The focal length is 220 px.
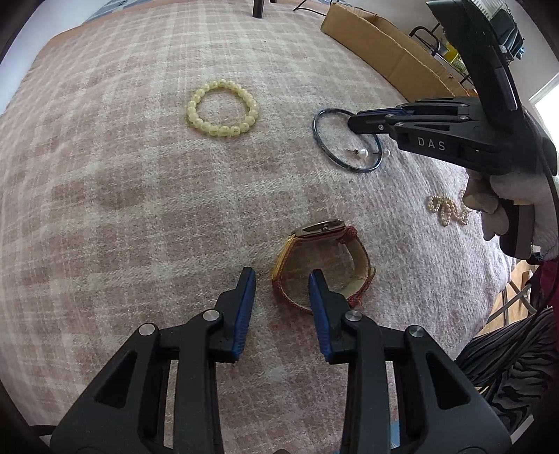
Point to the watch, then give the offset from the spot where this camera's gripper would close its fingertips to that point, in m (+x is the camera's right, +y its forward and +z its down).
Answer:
(322, 258), offset (0.027, 0.003, -0.011)

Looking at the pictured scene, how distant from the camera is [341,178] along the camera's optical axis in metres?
0.15

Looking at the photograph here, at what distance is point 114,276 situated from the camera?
9.6 centimetres

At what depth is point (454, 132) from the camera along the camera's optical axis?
8.7cm

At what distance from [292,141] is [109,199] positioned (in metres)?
0.14

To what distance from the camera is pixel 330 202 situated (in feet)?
0.48

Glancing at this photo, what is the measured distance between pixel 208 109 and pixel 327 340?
0.17 m

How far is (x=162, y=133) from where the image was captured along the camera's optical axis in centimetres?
12.8

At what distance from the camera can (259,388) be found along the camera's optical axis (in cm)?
9.9

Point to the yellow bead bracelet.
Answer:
(222, 108)

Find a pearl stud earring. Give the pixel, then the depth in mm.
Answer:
(360, 152), 164 mm

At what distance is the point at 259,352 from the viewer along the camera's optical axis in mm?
107

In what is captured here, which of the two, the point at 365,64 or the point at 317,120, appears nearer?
the point at 317,120

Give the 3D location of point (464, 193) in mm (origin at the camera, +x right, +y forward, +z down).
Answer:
(235, 198, -34)

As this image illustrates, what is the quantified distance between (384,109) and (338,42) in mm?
207

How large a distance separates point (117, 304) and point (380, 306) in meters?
0.17

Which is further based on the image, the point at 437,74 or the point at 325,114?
the point at 437,74

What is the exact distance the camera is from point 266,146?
0.15 metres

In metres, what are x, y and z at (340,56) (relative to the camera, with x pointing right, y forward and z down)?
(0.082, 0.223, -0.224)
